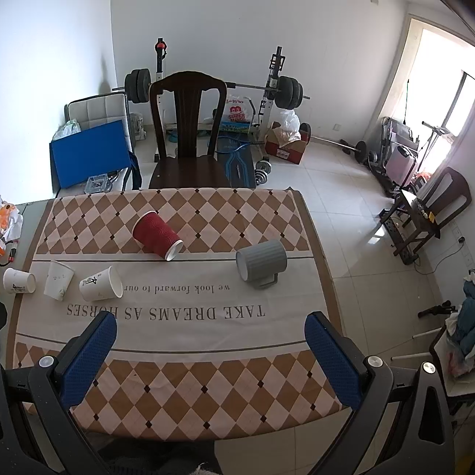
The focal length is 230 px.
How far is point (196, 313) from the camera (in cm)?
50.5
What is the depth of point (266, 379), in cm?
42.8
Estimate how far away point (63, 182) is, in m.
1.052
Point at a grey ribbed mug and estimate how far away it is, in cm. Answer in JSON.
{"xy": [262, 261], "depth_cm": 50.0}
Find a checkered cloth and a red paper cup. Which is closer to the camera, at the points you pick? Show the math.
Checkered cloth: at (223, 220), depth: about 65.4 cm
Red paper cup: at (152, 231), depth: about 53.2 cm
Depths: 53.2 < 65.4
Closer: red paper cup
